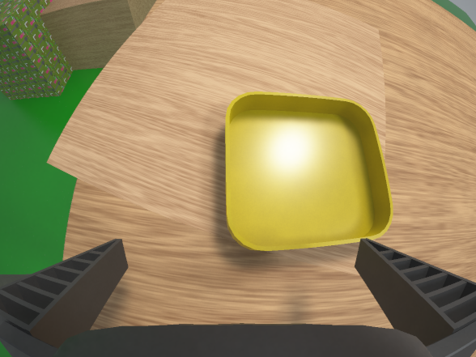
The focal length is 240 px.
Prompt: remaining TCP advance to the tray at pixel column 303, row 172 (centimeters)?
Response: 6 cm

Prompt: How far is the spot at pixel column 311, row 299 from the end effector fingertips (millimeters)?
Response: 70 mm

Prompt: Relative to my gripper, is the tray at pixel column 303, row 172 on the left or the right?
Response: right

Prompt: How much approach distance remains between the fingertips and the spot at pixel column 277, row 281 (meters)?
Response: 0.03 m

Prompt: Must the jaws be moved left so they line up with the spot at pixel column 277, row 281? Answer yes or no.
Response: no

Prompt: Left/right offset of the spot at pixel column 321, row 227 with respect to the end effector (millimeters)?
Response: right 50 mm

